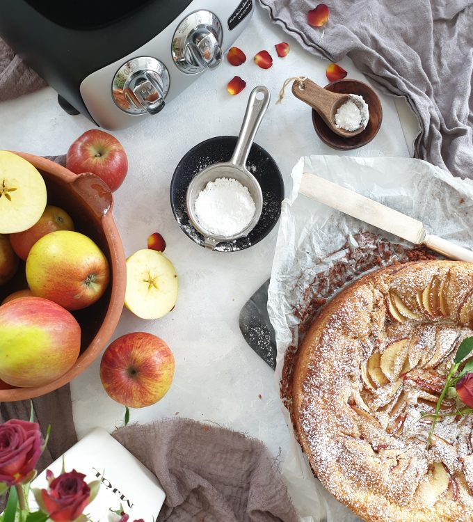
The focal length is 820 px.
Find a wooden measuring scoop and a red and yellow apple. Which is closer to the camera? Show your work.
Wooden measuring scoop: pixel (323, 104), depth ≈ 82.7 cm
Red and yellow apple: pixel (67, 269), depth ≈ 70.6 cm
Comparison: 70.6 < 82.7
Closer to the camera: red and yellow apple
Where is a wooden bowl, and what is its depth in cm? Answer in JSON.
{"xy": [369, 127], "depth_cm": 85.1}
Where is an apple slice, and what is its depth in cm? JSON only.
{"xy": [150, 284], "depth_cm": 81.8}
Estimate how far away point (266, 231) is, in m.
0.84
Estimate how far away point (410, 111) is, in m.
0.88
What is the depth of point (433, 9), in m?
0.87
